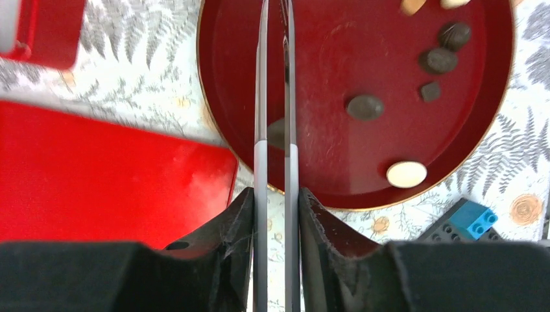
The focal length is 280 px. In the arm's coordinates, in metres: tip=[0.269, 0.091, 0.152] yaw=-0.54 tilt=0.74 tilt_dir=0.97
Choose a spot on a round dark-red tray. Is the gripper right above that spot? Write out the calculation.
Round dark-red tray: at (337, 58)
Going straight down, the gripper lands at: (270, 157)
Offset right in the picture: about 0.069 m
Offset up in the picture: about 0.099 m
Picture right, in the arm's axes = (cos(yaw), sin(yaw)) = (cos(-0.54), sin(-0.54)) = (0.858, -0.514)
Picture up, in the arm's axes = (-sin(yaw), cos(yaw)) = (0.514, 0.858)
Move = offset right * picture right + offset up * picture up = 0.069 * (0.858, -0.514) + 0.099 * (0.514, 0.858) = (0.110, 0.049) m
New position = tip + move = (0.269, 0.091) + (0.110, 0.049) = (0.379, 0.140) m
Distance to move = sqrt(0.110^2 + 0.049^2) = 0.120 m
Lined up (within 0.02 m)? 0.120 >= 0.02, so no
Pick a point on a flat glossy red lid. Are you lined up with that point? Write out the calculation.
Flat glossy red lid: at (98, 175)
Going straight down, the gripper lands at: (270, 157)
Offset right in the picture: about -0.177 m
Offset up in the picture: about -0.018 m
Picture right, in the arm's axes = (cos(yaw), sin(yaw)) = (cos(-0.54), sin(-0.54)) = (0.858, -0.514)
Picture up, in the arm's axes = (-sin(yaw), cos(yaw)) = (0.514, 0.858)
Move = offset right * picture right + offset up * picture up = -0.177 * (0.858, -0.514) + (-0.018) * (0.514, 0.858) = (-0.161, 0.076) m
New position = tip + move = (0.269, 0.091) + (-0.161, 0.076) = (0.108, 0.167) m
Distance to move = sqrt((-0.161)^2 + 0.076^2) = 0.178 m
Lined up (within 0.02 m)? 0.178 >= 0.02, so no
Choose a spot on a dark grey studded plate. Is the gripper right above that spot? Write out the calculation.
Dark grey studded plate: at (444, 231)
Going straight down, the gripper lands at: (270, 157)
Offset right in the picture: about 0.195 m
Offset up in the picture: about -0.085 m
Picture right, in the arm's axes = (cos(yaw), sin(yaw)) = (cos(-0.54), sin(-0.54)) = (0.858, -0.514)
Picture up, in the arm's axes = (-sin(yaw), cos(yaw)) = (0.514, 0.858)
Move = offset right * picture right + offset up * picture up = 0.195 * (0.858, -0.514) + (-0.085) * (0.514, 0.858) = (0.124, -0.173) m
New position = tip + move = (0.269, 0.091) + (0.124, -0.173) = (0.393, -0.082) m
Distance to move = sqrt(0.124^2 + (-0.173)^2) = 0.213 m
Lined up (within 0.02 m)? 0.213 >= 0.02, so no
